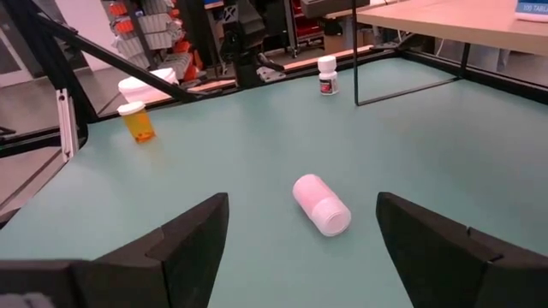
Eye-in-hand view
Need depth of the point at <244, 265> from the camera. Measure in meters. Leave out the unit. 0.241
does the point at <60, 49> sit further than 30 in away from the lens No.
